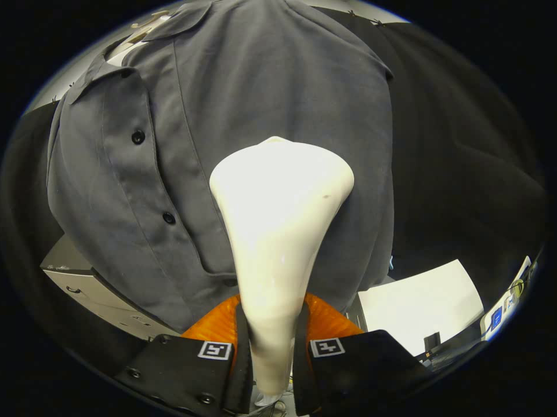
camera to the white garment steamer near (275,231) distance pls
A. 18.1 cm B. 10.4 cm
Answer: B
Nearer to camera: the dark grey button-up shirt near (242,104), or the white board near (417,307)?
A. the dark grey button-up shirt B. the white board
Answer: A
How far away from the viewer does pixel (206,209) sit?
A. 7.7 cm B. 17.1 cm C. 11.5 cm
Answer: B
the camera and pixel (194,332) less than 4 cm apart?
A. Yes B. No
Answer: B
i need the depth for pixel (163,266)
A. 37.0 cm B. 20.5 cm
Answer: B
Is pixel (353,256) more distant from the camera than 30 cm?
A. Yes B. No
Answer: B
